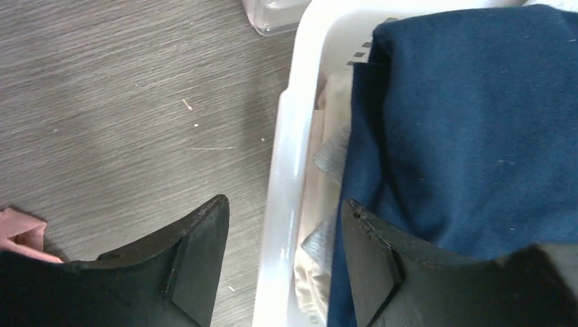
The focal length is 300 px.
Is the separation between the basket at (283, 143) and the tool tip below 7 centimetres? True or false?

True

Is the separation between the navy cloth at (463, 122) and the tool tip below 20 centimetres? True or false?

True

